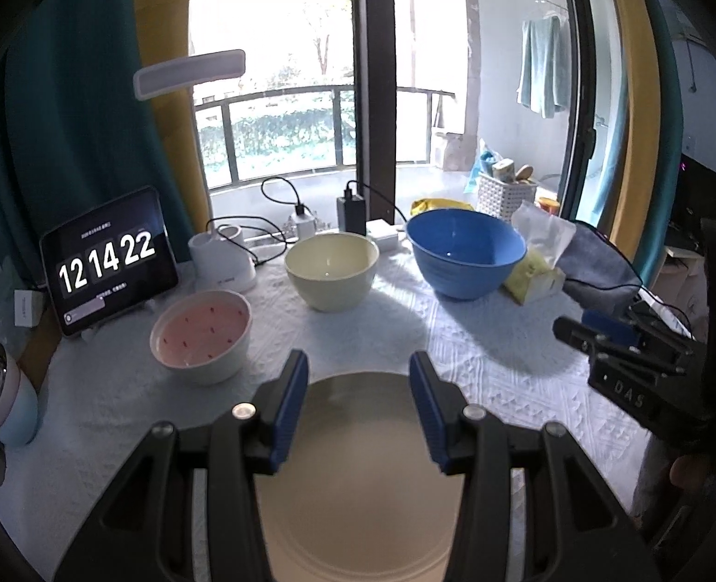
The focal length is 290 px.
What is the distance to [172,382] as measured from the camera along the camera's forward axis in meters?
0.258

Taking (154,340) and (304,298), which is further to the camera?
(304,298)

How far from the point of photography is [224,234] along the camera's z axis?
409mm

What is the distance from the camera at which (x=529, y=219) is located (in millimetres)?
379

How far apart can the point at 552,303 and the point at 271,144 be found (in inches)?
74.33

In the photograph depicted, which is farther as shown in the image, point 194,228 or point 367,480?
point 194,228

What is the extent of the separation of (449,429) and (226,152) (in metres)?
2.000

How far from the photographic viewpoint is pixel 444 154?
1984mm

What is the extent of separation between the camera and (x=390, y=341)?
31.6cm

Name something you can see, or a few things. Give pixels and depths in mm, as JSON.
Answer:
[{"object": "pink bowl", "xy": [200, 333], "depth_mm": 303}, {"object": "beige plate", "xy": [358, 489], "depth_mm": 185}]

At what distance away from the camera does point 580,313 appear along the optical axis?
32.4cm

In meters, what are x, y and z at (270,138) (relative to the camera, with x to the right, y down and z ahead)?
(-0.587, -1.024, 1.654)

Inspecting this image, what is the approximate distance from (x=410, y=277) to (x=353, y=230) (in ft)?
0.393

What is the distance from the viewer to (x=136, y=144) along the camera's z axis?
28.1 cm

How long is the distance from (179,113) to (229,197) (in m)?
1.565

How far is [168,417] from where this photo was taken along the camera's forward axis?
222 mm

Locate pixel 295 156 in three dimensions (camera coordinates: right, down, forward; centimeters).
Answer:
(-43.4, -93.5, 179.4)

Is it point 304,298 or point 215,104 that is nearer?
point 304,298
